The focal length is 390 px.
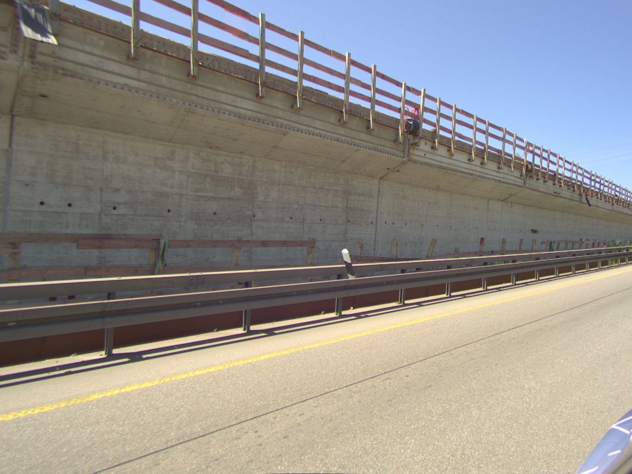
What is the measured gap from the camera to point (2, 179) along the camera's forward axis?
262 inches

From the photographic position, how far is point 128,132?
26.2 feet

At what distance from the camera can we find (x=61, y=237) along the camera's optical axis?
19.4 ft

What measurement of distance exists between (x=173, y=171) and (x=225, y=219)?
1659 mm

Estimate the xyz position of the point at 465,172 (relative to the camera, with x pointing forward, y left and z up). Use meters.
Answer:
(15.31, -5.82, 2.42)

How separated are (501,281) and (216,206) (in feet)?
32.5

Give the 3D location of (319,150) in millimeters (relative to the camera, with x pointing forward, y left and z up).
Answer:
(10686, -88, 2266)

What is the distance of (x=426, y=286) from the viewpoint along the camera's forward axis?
10.7 m

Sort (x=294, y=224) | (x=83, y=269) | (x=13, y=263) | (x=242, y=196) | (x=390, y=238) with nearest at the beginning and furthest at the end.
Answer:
(x=83, y=269)
(x=13, y=263)
(x=242, y=196)
(x=294, y=224)
(x=390, y=238)

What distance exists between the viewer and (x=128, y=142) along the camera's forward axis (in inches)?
314

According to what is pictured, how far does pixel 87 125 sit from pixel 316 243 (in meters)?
6.40

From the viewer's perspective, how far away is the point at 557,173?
72.9ft

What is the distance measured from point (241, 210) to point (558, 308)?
24.1 feet

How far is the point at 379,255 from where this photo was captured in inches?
532

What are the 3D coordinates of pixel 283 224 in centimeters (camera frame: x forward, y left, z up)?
(1072, 89, 34)

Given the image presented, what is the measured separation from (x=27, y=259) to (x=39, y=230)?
538 millimetres

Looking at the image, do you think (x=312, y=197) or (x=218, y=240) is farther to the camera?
(x=312, y=197)

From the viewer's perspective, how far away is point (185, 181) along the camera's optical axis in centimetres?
882

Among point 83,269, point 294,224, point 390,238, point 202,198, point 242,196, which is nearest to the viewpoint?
point 83,269

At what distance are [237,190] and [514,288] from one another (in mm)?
8161

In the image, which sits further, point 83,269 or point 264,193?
point 264,193

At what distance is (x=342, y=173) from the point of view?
1214 centimetres

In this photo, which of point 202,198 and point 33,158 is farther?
point 202,198
